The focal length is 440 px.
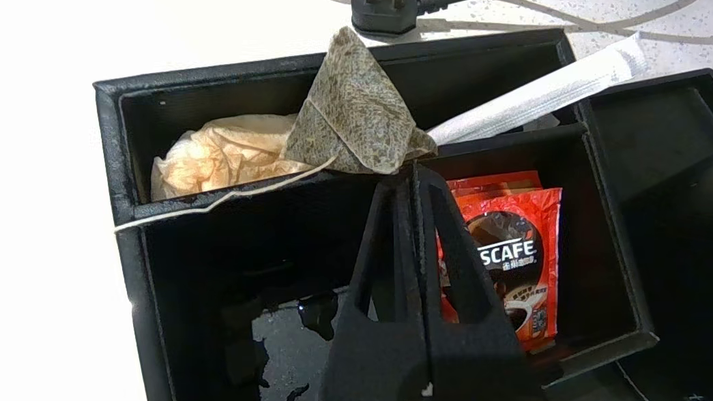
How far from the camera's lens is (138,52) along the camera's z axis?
236 mm

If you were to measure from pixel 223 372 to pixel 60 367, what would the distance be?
0.062 meters

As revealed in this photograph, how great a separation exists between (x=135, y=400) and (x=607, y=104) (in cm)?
29.7

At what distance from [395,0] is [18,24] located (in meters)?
0.199

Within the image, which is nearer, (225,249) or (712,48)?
(225,249)

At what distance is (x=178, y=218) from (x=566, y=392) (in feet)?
0.598

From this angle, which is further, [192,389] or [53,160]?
[53,160]

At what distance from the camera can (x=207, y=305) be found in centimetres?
16.9

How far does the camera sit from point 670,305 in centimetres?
17.7

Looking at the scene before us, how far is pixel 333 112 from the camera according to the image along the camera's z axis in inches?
4.79

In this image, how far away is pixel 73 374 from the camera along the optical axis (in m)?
0.172

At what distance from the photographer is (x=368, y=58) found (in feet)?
0.381

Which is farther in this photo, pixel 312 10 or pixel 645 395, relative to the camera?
pixel 312 10

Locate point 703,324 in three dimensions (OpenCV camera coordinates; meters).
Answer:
(0.136, 0.049, 0.165)

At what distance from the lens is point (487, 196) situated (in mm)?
168

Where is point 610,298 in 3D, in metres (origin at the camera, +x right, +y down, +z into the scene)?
(0.094, 0.036, 0.157)

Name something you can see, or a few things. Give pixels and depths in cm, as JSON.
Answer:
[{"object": "grey-brown pyramid tea bag", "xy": [357, 109], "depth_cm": 11.4}, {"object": "plug", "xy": [384, 10], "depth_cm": 25.8}, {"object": "black organiser box", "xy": [115, 129], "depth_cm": 12.2}]

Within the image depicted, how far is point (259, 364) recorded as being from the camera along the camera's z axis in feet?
0.586
